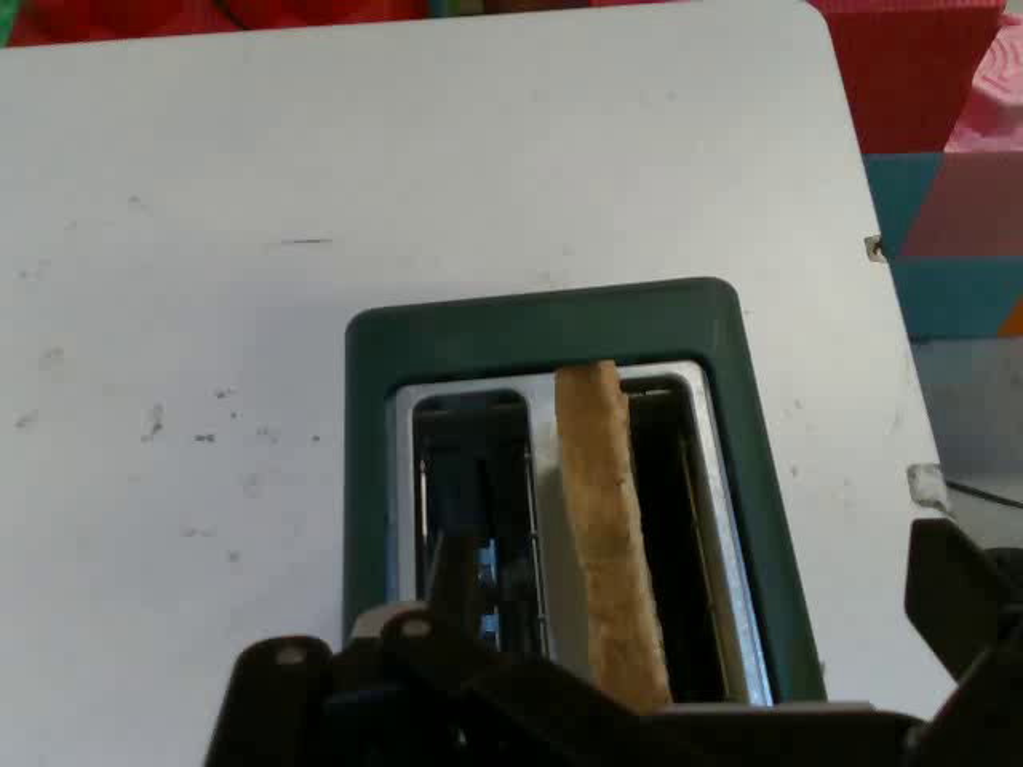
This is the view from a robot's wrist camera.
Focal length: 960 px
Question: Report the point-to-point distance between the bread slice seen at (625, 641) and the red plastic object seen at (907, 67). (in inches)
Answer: 29.2

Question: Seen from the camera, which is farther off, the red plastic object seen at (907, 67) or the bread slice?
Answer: red plastic object

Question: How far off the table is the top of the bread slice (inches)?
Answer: 8.6

